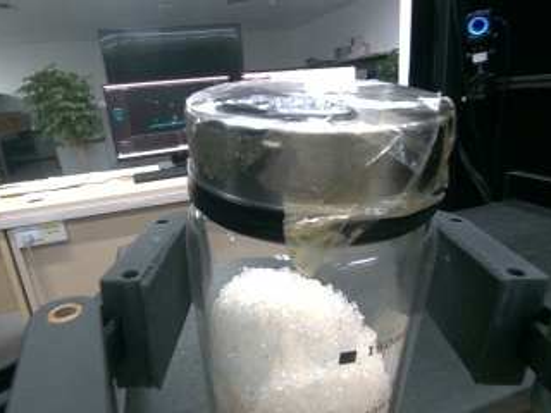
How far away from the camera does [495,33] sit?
1113mm

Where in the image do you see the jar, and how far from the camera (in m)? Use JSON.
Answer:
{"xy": [298, 327], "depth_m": 0.075}

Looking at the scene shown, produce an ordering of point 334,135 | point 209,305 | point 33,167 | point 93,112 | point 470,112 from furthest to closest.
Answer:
point 33,167 > point 93,112 > point 470,112 > point 209,305 > point 334,135

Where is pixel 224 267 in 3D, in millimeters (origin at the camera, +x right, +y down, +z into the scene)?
(-11, 13, 78)

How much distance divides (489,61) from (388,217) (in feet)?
4.353

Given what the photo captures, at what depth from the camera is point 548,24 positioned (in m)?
1.023

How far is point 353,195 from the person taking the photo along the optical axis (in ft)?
0.212

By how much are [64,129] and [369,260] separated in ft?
13.084

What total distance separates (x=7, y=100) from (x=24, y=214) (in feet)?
15.137

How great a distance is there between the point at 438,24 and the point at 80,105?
3.271 metres

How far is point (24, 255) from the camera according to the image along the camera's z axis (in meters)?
1.331

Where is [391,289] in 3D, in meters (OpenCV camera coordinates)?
(0.024, 0.017, 0.076)

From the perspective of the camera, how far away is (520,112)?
3.693ft

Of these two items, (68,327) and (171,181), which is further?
(171,181)

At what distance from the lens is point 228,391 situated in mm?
87

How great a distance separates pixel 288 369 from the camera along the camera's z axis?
78 mm

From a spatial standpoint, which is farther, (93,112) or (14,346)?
(93,112)

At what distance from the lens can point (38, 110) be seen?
11.145ft
